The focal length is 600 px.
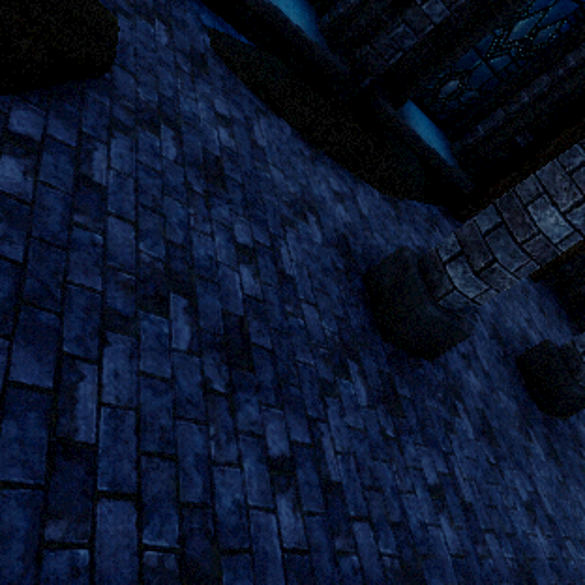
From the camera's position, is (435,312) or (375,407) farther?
(435,312)

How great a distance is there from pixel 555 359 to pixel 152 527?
5.62 m

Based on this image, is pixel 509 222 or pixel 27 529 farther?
pixel 509 222

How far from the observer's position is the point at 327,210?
5.59m

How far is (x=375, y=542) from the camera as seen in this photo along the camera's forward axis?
11.5 feet

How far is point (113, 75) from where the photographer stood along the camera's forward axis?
419cm

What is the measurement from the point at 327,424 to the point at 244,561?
110cm

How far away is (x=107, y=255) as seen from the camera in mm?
3226

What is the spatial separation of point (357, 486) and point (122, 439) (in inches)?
60.0

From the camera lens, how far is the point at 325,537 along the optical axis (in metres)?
3.26

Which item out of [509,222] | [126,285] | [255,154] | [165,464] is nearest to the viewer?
[165,464]

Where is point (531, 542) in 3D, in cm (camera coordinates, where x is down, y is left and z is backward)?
(198, -194, -489)

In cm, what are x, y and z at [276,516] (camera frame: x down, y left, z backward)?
(105, 5, -310)

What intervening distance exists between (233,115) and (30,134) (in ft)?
7.36

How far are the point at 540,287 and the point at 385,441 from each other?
8.30 meters

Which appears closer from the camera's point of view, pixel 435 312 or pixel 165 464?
pixel 165 464

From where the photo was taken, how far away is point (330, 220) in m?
5.54

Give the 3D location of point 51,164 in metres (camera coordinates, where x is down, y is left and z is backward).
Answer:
(-0.69, 1.22, -3.29)

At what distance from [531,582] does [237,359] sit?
2907 millimetres

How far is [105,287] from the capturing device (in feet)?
10.2

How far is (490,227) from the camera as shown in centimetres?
459

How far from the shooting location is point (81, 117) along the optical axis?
12.1ft

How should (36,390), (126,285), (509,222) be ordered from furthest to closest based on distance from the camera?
(509,222)
(126,285)
(36,390)
